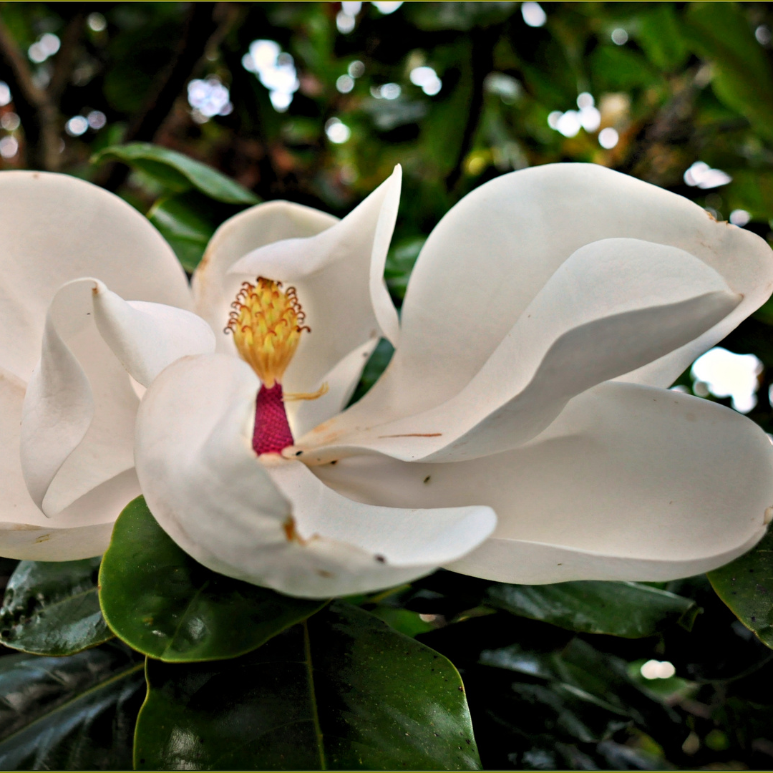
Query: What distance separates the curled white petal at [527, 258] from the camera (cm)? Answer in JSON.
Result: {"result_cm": 24.3}
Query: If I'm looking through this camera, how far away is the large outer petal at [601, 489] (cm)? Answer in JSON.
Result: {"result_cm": 22.3}
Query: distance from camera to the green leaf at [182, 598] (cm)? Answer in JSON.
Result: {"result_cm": 20.9}
